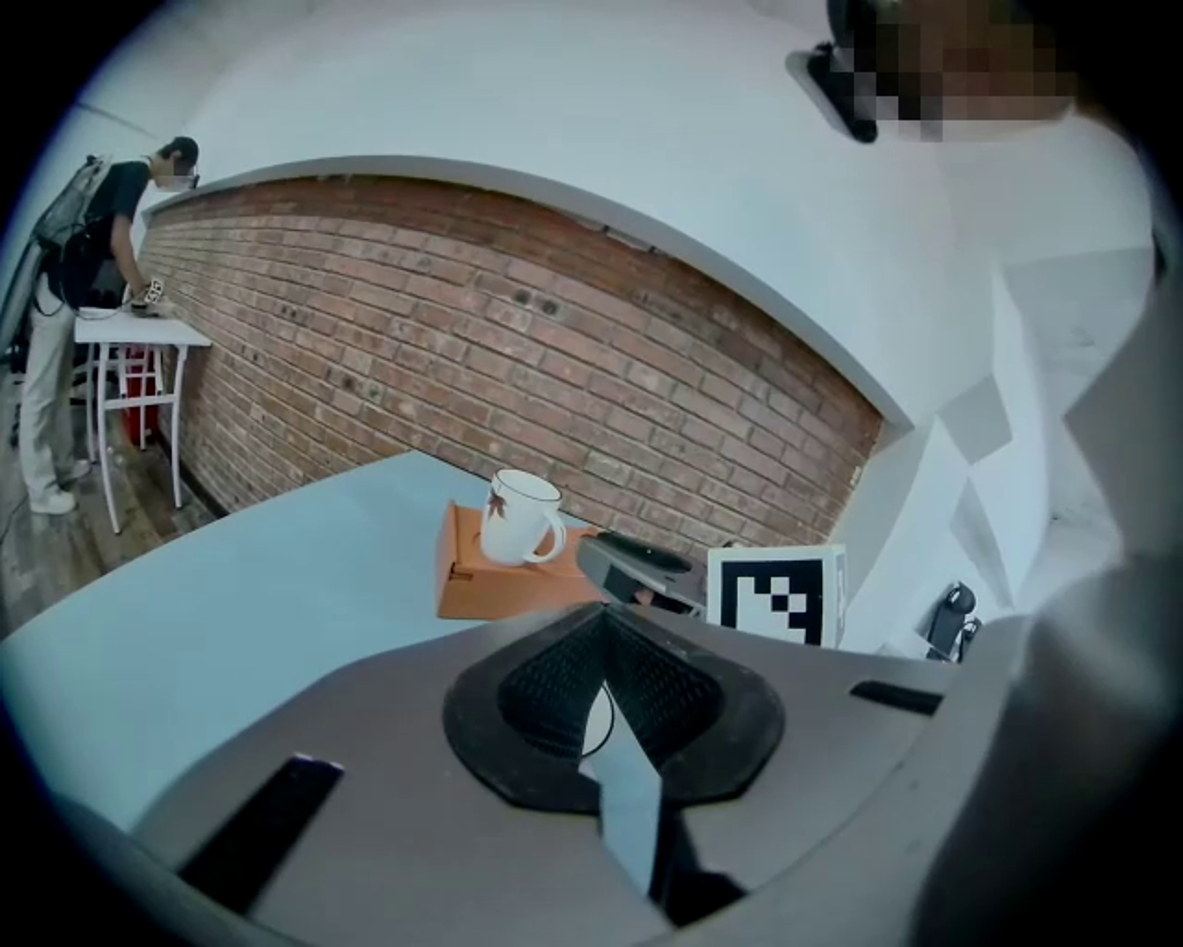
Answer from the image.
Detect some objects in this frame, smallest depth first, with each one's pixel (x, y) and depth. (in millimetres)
1. orange cardboard box: [468, 585], 255 mm
2. white mug: [522, 505], 260 mm

